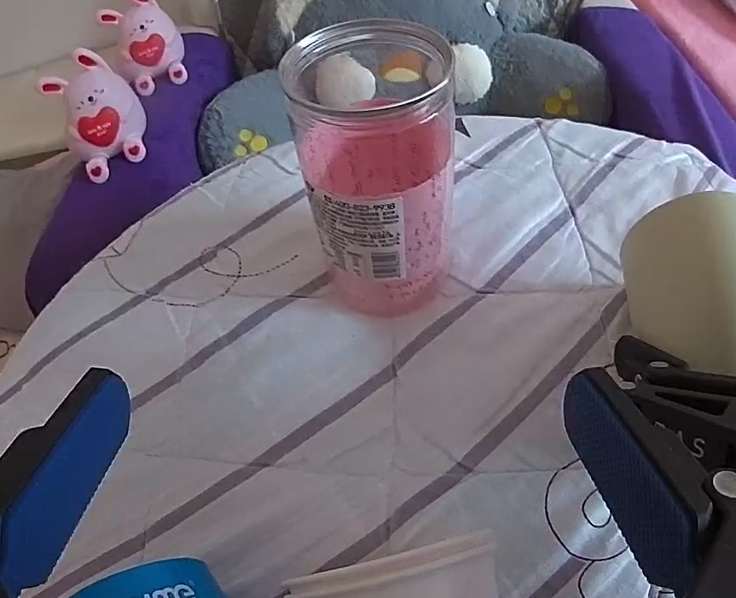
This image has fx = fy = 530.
How much distance separates the camera from point (x=552, y=310)? Tell me briefly.
Answer:
Around 0.266 m.
Report the depth value at point (x=189, y=582). Tell me briefly.
Answer:
0.163 m from the camera.
camera-to-point (x=80, y=117) minus camera-to-point (x=142, y=336)? Tell me briefly.
Answer:
Point (x=80, y=117) sits 0.287 m further back.
point (x=114, y=323) or point (x=98, y=3) nearer to camera
Tell me briefly.
Answer:
Closer: point (x=114, y=323)
From where this photo was taken, how far away is point (x=678, y=333)? Tell me briefly.
Answer:
Around 0.196 m.
